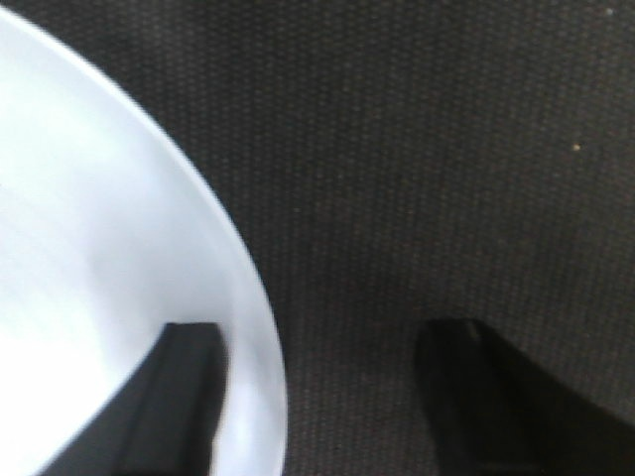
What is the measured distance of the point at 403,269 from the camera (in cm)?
11.6

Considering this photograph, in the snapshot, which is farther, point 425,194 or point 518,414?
point 425,194

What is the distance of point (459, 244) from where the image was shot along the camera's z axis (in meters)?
0.113

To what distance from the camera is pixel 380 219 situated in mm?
113

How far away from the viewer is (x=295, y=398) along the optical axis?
127 millimetres

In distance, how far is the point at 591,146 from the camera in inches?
4.15

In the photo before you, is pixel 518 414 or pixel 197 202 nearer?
pixel 518 414

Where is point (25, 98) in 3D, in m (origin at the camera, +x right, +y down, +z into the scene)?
(-0.059, -0.025, 0.100)

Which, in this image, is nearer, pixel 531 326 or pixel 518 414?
pixel 518 414

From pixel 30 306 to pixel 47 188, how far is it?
30 mm

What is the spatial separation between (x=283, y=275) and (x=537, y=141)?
6.4 cm

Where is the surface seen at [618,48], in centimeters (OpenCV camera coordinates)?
(6.1, -3.5, 10.0)

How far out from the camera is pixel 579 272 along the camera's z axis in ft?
0.370

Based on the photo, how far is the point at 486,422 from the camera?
77 millimetres

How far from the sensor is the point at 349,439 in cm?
13.0

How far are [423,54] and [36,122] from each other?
0.268ft

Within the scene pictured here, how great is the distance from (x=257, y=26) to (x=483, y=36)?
0.047m

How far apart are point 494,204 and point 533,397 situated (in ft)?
0.143

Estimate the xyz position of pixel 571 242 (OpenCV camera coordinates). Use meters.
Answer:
(0.057, 0.005, 0.111)

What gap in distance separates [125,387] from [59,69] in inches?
2.42

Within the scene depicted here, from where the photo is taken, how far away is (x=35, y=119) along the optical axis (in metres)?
0.102
